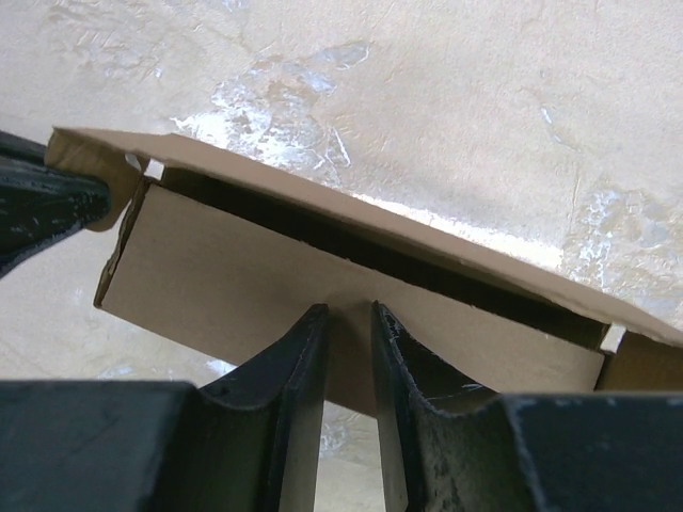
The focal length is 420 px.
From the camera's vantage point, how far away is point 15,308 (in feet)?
0.799

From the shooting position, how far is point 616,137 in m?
0.229

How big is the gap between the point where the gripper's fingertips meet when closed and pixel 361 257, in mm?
22

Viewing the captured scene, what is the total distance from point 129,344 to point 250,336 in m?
0.132

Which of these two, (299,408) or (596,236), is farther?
(596,236)

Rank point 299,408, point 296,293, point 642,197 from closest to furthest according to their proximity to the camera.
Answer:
point 299,408 < point 296,293 < point 642,197

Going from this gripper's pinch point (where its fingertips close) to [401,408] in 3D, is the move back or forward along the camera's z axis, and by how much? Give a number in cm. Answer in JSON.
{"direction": "back", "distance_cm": 7.3}

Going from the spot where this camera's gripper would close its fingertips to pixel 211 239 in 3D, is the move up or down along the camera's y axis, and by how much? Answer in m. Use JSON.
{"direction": "up", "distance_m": 0.026}

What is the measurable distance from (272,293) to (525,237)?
0.152 metres

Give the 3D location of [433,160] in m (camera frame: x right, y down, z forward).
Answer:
(0.047, -0.057, 0.233)

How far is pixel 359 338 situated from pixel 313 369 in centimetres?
4.1

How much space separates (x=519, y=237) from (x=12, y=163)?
22.0 cm

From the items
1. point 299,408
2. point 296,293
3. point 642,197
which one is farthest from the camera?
point 642,197

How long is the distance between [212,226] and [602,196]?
0.207 m

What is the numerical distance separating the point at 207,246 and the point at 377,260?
62mm

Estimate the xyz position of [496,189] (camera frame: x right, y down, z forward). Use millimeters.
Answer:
(81, -41, 232)

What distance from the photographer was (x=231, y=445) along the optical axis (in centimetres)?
4.8

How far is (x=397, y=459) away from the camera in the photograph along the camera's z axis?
0.080 metres

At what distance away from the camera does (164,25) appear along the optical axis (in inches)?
9.34

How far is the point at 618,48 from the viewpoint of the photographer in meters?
0.229

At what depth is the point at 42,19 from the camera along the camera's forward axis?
240mm

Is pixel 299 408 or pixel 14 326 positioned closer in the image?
pixel 299 408

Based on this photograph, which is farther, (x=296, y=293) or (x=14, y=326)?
(x=14, y=326)

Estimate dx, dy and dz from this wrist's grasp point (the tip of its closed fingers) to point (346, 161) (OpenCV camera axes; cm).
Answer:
(-0.1, -7.4, 8.6)

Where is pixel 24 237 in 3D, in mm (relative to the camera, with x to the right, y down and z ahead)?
(-86, -7, 109)

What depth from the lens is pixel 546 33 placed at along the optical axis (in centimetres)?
23.0

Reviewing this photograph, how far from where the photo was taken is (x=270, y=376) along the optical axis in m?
0.083
